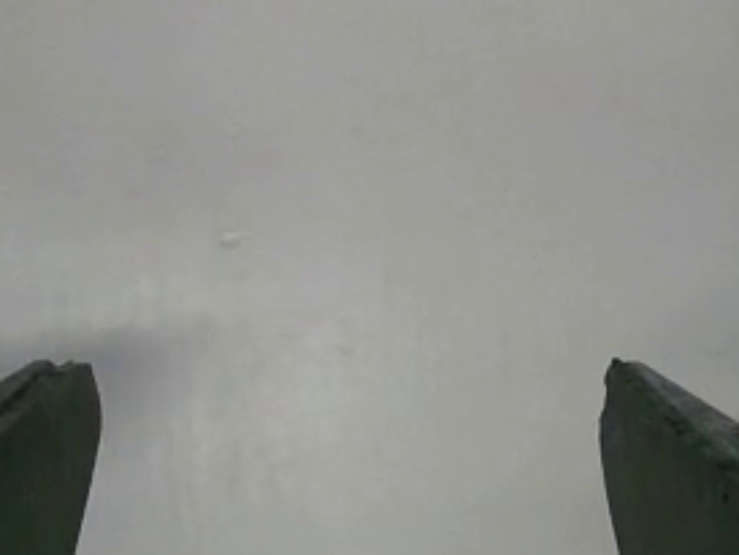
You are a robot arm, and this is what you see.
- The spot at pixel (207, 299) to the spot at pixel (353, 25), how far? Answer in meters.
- Somewhere around 0.07 m.
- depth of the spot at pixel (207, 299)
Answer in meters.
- Roughly 0.23 m from the viewpoint.
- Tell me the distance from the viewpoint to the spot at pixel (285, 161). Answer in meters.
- Roughly 0.24 m from the viewpoint.
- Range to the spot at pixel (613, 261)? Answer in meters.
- 0.29 m or so.
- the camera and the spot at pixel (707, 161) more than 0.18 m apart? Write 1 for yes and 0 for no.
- 1
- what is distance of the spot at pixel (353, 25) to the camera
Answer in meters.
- Close to 0.25 m.
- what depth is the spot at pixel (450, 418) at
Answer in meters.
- About 0.26 m from the camera.
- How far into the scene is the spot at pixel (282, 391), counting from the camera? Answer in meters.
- Looks like 0.23 m.
